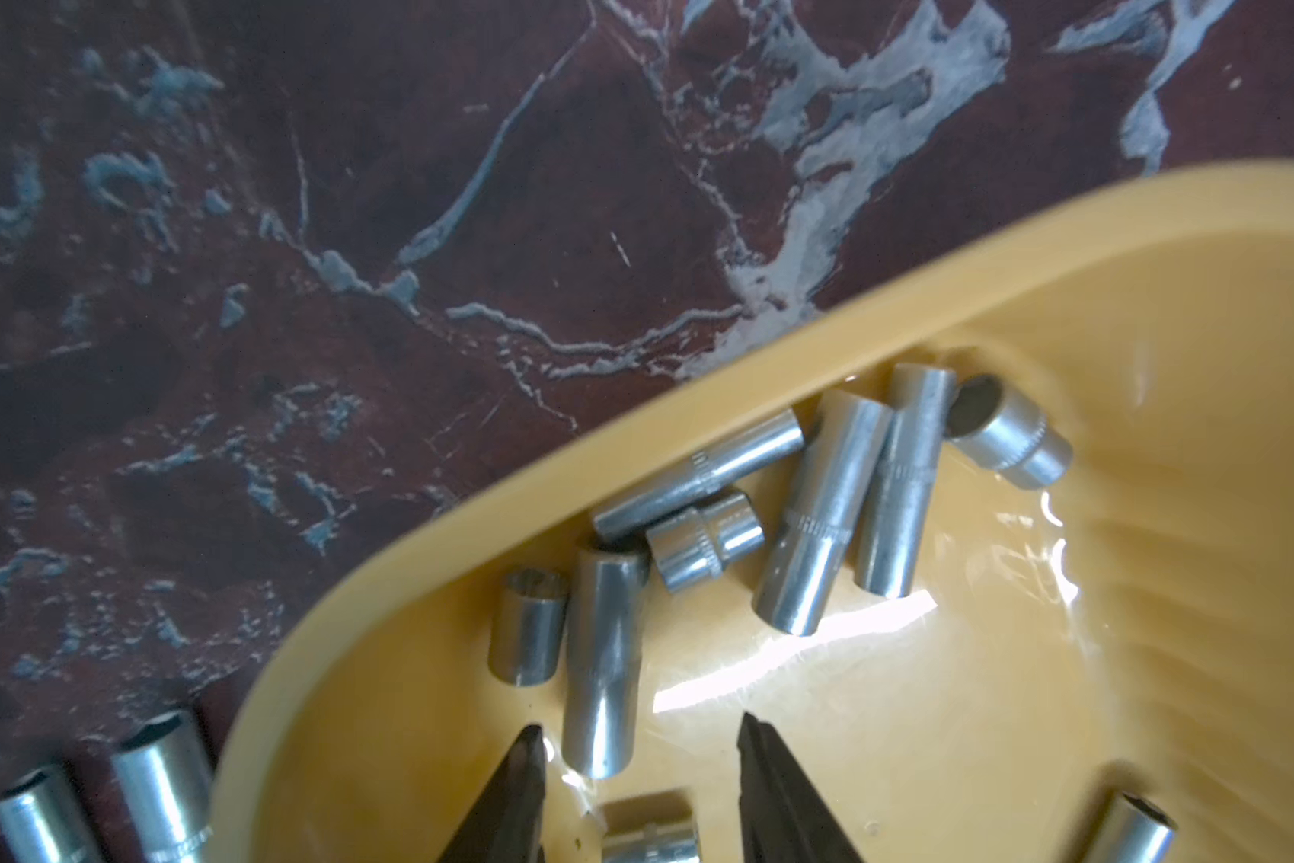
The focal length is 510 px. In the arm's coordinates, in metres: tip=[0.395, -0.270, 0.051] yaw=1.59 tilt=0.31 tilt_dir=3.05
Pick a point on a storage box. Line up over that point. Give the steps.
Storage box: pixel (944, 752)
Where the gripper would land: (643, 693)
Error right in the image ≈ 0.076 m
Error up in the image ≈ -0.025 m
Image right, in the arm's axes = (cos(yaw), sin(yaw)) = (cos(1.59), sin(1.59)) = (-0.019, 1.000)
Image up, in the arm's axes = (-sin(yaw), cos(yaw)) = (-1.000, -0.019)
Move = error right * image right + error up * image up = 0.076 * (-0.019, 1.000) + (-0.025) * (-1.000, -0.019) = (0.024, 0.076) m
Goal = tip + move = (0.395, -0.270) + (0.024, 0.076) = (0.419, -0.194) m
Distance to move = sqrt(0.024^2 + 0.076^2) = 0.080 m
Already lined up (within 0.02 m)? 0.080 >= 0.02, so no
